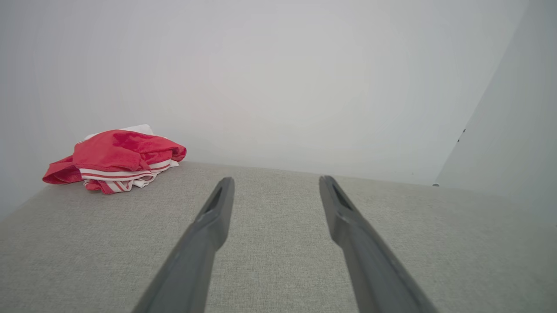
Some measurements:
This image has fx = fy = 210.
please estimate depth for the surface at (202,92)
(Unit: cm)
~54.0 cm
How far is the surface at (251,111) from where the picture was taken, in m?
~0.573 m
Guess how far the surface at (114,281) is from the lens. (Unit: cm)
~20.2 cm
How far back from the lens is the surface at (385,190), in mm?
~438 mm
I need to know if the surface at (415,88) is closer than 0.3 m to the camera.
No
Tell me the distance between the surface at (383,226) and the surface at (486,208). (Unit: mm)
~308 mm
